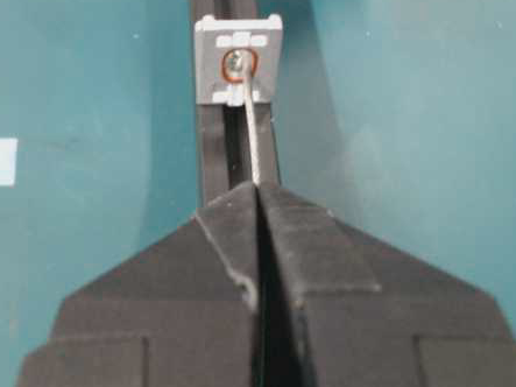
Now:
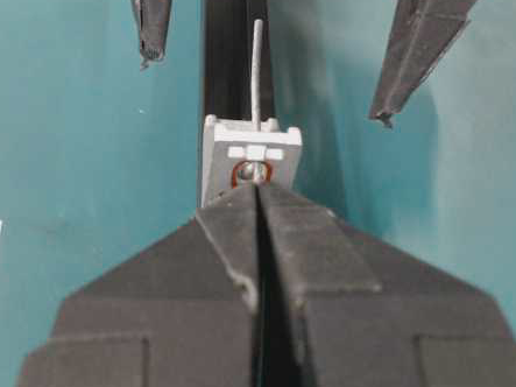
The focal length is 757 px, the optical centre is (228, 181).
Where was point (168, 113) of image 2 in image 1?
[161, 37]
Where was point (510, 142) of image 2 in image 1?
[484, 42]
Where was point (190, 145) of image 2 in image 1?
[184, 63]
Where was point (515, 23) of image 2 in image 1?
out of view
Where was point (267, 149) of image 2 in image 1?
[251, 36]
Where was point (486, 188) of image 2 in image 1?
[463, 84]
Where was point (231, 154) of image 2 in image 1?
[219, 44]
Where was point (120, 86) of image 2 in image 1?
[115, 16]
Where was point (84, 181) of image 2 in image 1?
[88, 101]
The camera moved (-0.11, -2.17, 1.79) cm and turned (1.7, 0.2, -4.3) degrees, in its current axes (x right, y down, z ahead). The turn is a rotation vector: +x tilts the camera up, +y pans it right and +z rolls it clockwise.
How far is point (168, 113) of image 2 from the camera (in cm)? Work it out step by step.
In image 1: (161, 37)
Lens distortion: small
Corrected for the turn = (161, 37) rotated by (-1.7, -0.2, 4.3) degrees = (169, 55)
Disparity in y = 55 - 113 = -58 px
Pixels from centre = 55 - 181 = -126 px
Depth = (focal length * move down - pixels from centre * move ahead) / disparity = (757 * (-2.17) - (-126) * 1.79) / (-58) = (-1642.69 - (-225.54)) / (-58) = -1417.15 / (-58) = 24.4 cm
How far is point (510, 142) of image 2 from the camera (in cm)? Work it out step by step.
In image 1: (484, 42)
Lens distortion: small
Corrected for the turn = (484, 42) rotated by (-1.7, -0.2, 4.3) degrees = (489, 85)
Disparity in y = 85 - 142 = -57 px
Pixels from centre = 85 - 181 = -96 px
Depth = (focal length * move down - pixels from centre * move ahead) / disparity = (757 * (-2.17) - (-96) * 1.79) / (-57) = (-1642.69 - (-171.84)) / (-57) = -1470.85 / (-57) = 25.8 cm
